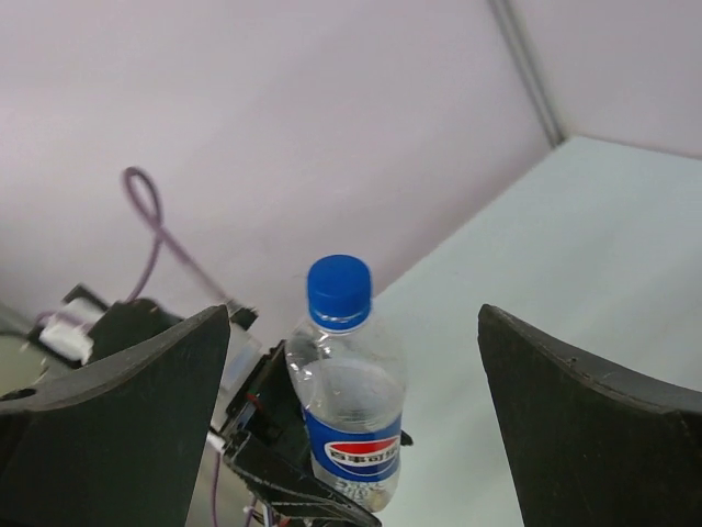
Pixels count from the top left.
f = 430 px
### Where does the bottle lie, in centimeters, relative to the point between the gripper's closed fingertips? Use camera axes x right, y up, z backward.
(-0.4, -3.1, -6.8)

